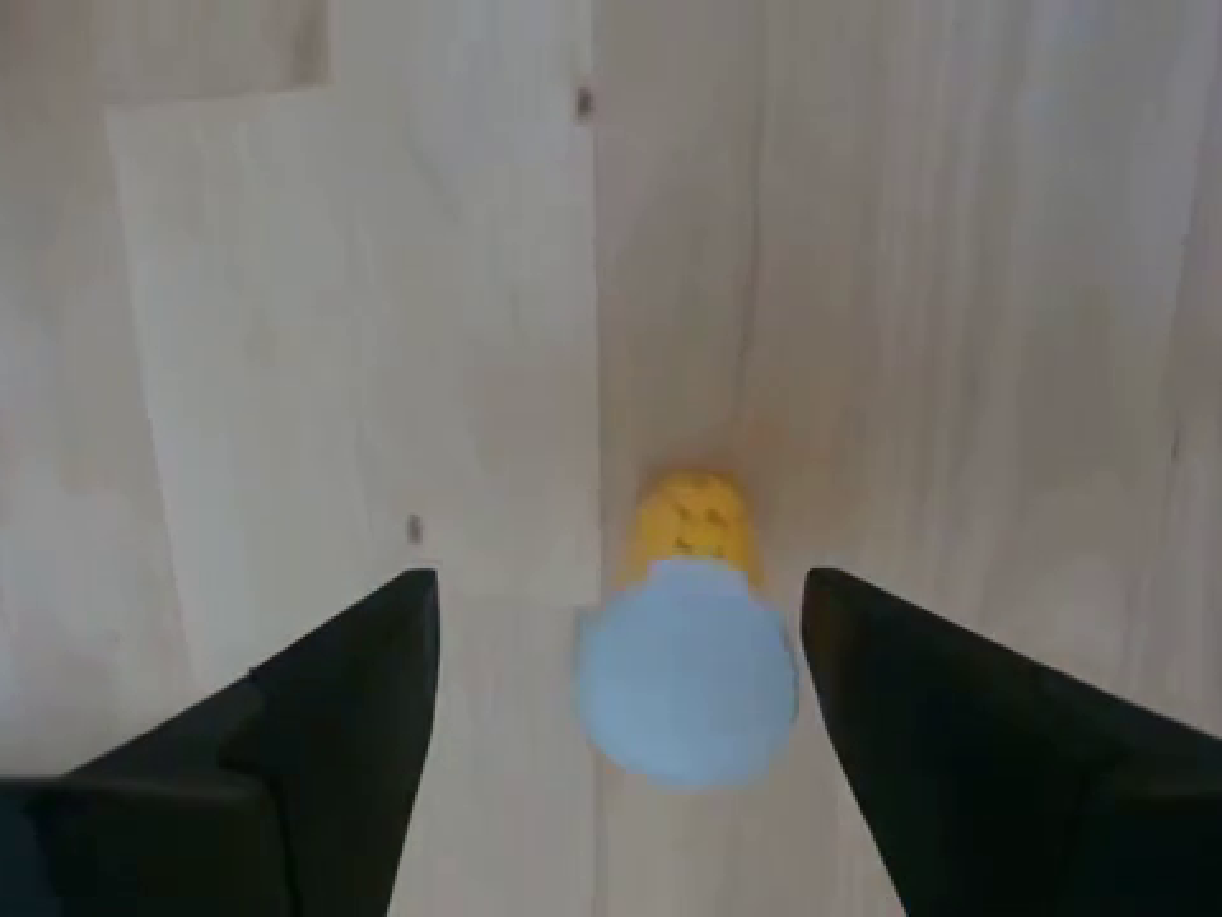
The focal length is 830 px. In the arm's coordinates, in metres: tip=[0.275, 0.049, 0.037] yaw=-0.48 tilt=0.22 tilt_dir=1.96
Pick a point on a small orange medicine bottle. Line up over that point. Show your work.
Small orange medicine bottle: pixel (686, 686)
Where the gripper would land: (627, 609)
Error right in the picture ~ 0.007 m
Error up in the picture ~ -0.003 m
Picture right, in the arm's axes = (cos(yaw), sin(yaw)) = (cos(-0.48), sin(-0.48)) = (0.887, -0.462)
Picture up, in the arm's axes = (-sin(yaw), cos(yaw)) = (0.462, 0.887)
Move = error right * picture right + error up * picture up = 0.007 * (0.887, -0.462) + (-0.003) * (0.462, 0.887) = (0.005, -0.006) m
Goal = tip + move = (0.275, 0.049) + (0.005, -0.006) = (0.280, 0.043) m
Distance to move = sqrt(0.005**2 + (-0.006)**2) = 0.008 m
Lined up before moving (within 0.02 m)? 0.008 < 0.02, so yes
